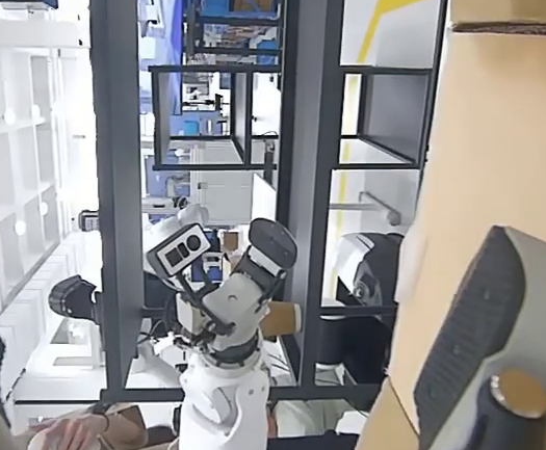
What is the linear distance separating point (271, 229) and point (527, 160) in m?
0.299

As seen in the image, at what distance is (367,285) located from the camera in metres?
1.554

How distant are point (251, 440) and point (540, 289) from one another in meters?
0.545

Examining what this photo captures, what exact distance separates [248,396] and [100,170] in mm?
400

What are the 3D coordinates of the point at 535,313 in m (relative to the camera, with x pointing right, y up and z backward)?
(0.041, -0.015, -0.081)

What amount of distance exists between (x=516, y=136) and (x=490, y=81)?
0.036m

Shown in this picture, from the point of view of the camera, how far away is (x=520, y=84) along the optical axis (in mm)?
212

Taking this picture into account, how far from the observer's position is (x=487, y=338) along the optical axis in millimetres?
83

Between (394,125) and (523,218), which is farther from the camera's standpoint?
(394,125)

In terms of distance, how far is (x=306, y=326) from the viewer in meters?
0.846

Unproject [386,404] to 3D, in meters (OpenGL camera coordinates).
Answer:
(0.078, -0.128, -0.357)

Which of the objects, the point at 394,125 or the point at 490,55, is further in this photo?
the point at 394,125

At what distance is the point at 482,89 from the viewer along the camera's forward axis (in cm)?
24.2

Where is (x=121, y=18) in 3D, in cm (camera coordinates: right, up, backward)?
(-24.7, 32.7, -78.2)

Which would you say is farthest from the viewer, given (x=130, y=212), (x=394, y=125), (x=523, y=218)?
(x=394, y=125)

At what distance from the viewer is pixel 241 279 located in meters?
0.493

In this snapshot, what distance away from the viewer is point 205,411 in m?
0.585

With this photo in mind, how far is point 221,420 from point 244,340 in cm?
11.8

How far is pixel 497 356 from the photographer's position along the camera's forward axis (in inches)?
3.11

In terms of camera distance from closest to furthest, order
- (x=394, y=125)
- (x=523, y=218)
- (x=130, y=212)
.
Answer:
(x=523, y=218) → (x=130, y=212) → (x=394, y=125)

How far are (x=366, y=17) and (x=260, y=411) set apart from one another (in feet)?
7.187

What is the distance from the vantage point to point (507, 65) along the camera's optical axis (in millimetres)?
221
